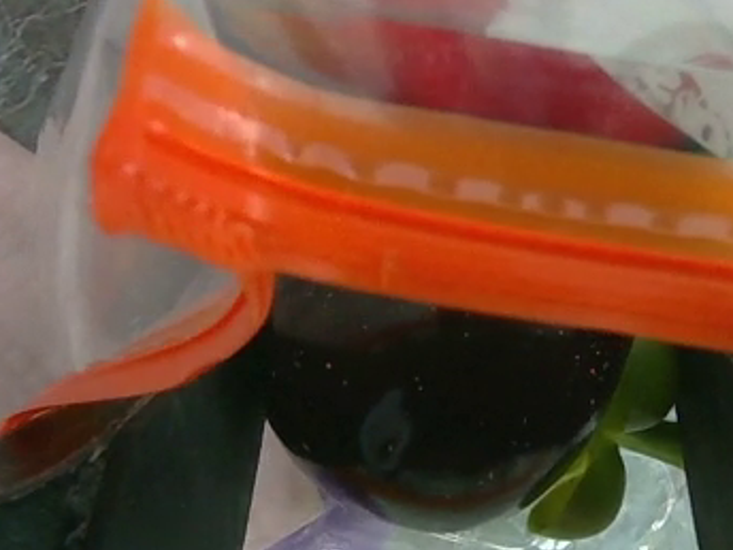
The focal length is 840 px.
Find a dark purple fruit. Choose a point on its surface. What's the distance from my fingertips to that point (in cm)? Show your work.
Where the fingertips would meet: pixel (470, 315), depth ≈ 14.9 cm
Dark purple fruit: pixel (440, 416), depth ≈ 11.3 cm
Ahead = object depth - fingertip depth = 11.3 - 14.9 = -3.6 cm
Right of the fingertips ≈ -0.4 cm
Down from the fingertips ≈ 0.9 cm
Total distance = sqrt(ahead^2 + right^2 + down^2) = sqrt((-3.6)^2 + (-0.4)^2 + 0.9^2) = 3.7 cm
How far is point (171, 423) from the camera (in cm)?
9.8
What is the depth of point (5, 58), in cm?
14.2
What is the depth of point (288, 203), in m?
0.088
